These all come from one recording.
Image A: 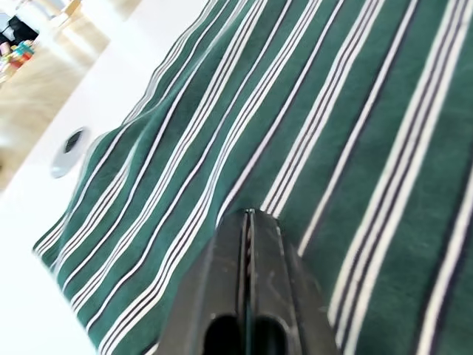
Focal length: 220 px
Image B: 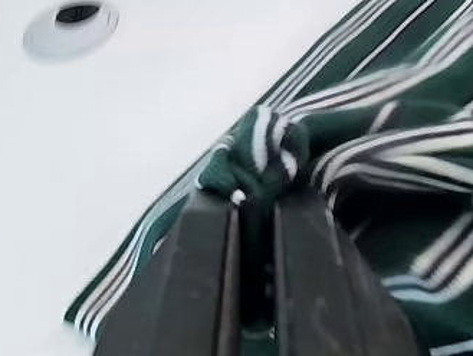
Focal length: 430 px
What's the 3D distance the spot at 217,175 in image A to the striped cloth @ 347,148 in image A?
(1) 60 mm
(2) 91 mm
1
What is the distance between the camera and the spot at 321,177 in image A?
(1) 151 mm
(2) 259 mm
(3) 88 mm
3
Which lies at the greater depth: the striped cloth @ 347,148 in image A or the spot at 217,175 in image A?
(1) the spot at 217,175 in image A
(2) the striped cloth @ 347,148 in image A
1
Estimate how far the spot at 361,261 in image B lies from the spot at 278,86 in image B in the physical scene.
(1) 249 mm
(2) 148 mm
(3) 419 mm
2
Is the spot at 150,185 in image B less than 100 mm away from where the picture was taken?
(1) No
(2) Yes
1
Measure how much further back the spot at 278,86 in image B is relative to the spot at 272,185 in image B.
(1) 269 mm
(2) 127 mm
2
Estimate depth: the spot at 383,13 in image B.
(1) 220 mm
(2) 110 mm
1
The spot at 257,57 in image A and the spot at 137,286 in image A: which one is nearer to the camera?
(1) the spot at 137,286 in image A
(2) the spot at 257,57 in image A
1
